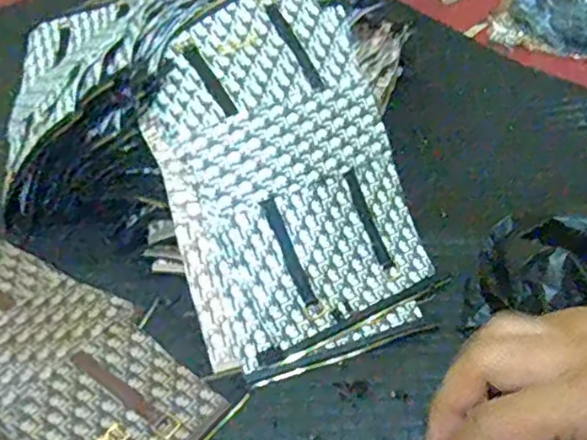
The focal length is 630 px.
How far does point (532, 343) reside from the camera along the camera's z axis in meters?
0.239

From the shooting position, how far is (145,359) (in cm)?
70.4

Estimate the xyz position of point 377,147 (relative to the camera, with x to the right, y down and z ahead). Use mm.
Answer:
(105, -88, 767)

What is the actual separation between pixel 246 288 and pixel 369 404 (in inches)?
7.25

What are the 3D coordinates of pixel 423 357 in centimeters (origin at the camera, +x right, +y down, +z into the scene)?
(15.0, 15.8, 69.3)

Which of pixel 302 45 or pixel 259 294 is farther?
pixel 302 45

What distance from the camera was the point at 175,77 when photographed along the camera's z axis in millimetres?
762

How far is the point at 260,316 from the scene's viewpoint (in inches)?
27.24

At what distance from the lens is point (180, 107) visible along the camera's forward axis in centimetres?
73.5

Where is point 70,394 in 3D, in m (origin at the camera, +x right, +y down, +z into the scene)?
(-0.224, 0.181, 0.676)

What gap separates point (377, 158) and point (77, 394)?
42.1 cm

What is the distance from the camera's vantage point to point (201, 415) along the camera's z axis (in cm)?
66.2

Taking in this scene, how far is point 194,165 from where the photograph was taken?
0.691 meters

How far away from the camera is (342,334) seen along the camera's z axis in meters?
0.709

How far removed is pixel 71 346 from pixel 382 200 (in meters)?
0.384

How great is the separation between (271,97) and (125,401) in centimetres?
36.4

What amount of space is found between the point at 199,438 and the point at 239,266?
0.182m

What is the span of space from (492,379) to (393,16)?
0.855 meters

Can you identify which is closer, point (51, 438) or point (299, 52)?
point (51, 438)

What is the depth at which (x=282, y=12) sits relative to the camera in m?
0.795
